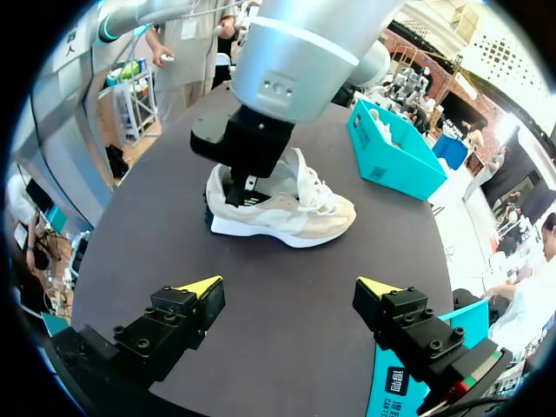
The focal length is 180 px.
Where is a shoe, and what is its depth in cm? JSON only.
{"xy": [292, 208], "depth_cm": 27.7}
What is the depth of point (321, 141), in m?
0.570
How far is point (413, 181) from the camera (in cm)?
47.8
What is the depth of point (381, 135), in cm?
42.0
